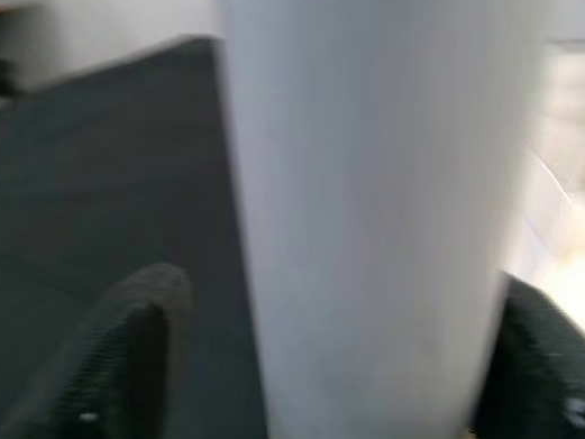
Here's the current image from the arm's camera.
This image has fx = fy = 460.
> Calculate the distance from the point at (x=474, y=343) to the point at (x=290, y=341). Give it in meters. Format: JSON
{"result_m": 0.026}
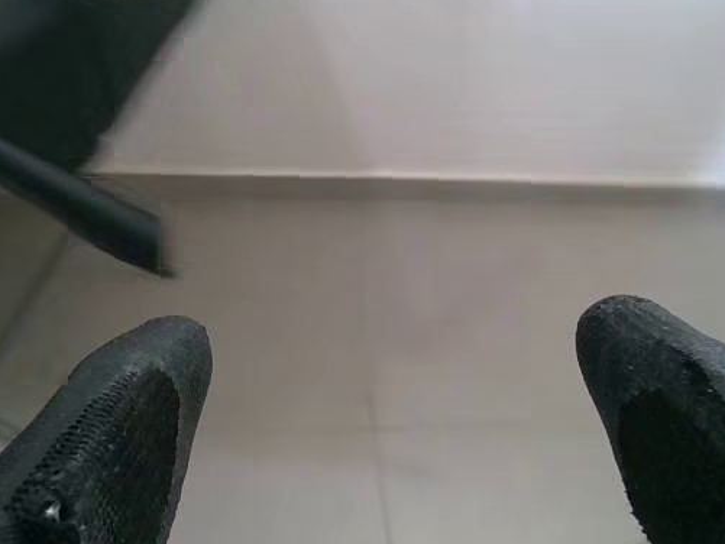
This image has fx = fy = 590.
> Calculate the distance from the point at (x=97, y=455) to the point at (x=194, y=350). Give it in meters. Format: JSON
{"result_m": 0.029}
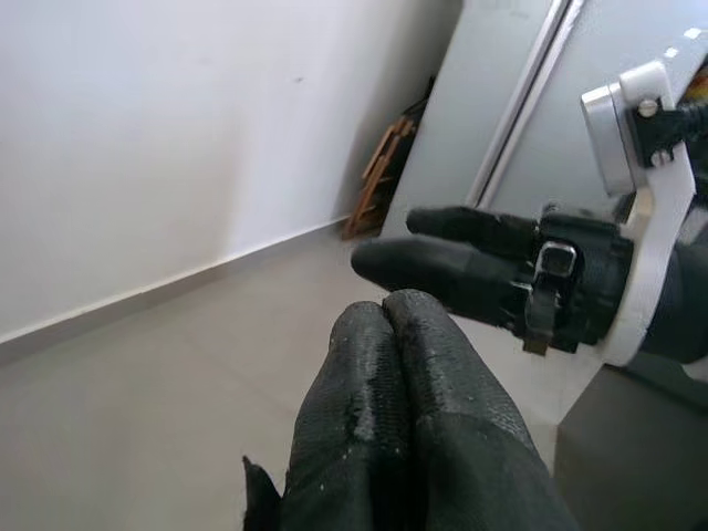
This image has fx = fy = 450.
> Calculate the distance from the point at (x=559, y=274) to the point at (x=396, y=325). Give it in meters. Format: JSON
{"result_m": 0.112}
